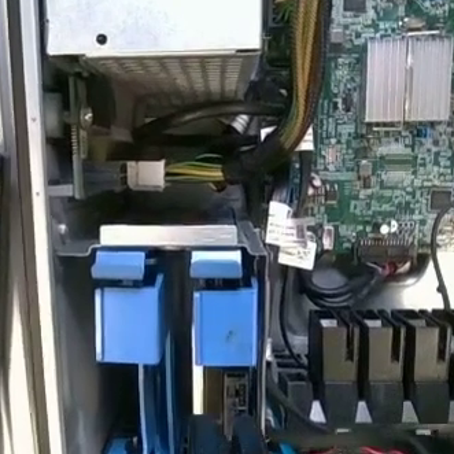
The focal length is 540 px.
To centre the silver heatsink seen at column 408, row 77 in a zoomed-in view, which direction should the view window pan, right or left?
right
Left or right: which direction should I push the silver heatsink to widen its gap from the photo's centre line?
right
